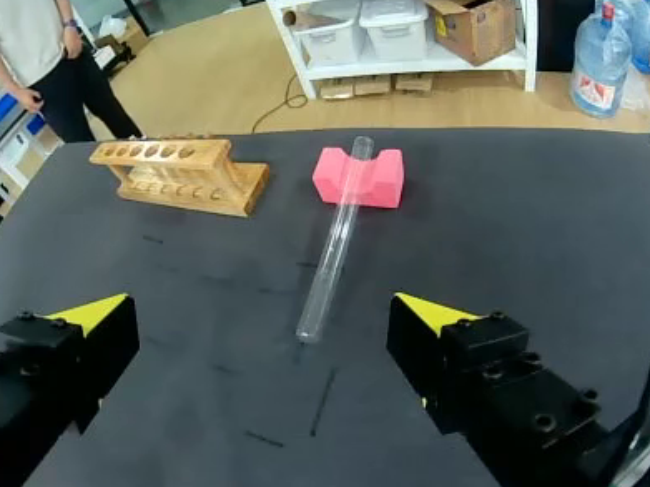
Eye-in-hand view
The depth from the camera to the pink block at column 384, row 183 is 12.2 inches.
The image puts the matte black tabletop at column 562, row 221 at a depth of 10.8 inches.
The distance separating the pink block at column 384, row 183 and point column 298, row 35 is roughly 57.1 inches.
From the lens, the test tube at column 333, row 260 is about 11.9 inches away.
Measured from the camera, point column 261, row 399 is 10.7 inches away.
